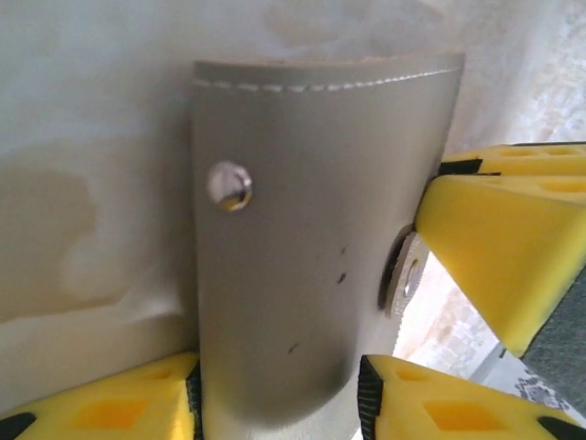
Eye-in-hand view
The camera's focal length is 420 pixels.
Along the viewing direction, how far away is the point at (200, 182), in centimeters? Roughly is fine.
6

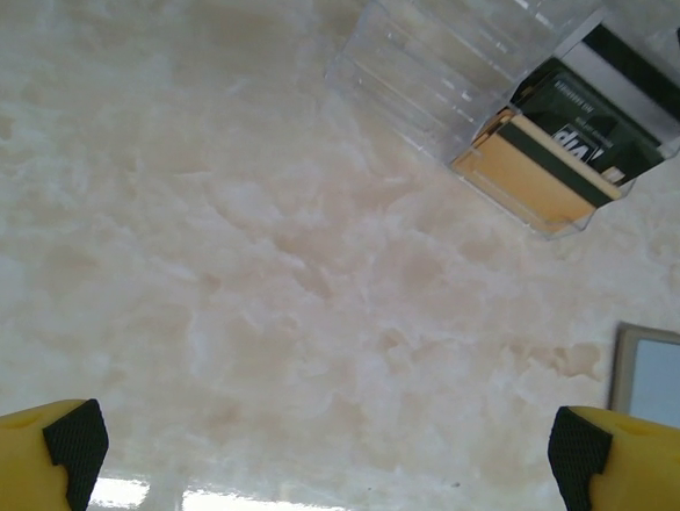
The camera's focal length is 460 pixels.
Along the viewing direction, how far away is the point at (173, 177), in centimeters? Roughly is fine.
27

